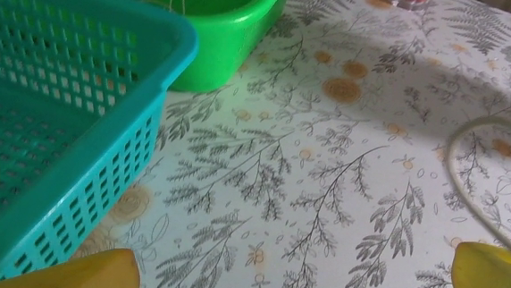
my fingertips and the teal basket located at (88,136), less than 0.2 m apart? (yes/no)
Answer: Yes
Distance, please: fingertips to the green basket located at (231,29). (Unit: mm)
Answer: 188 mm
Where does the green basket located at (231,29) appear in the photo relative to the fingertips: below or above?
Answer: Above
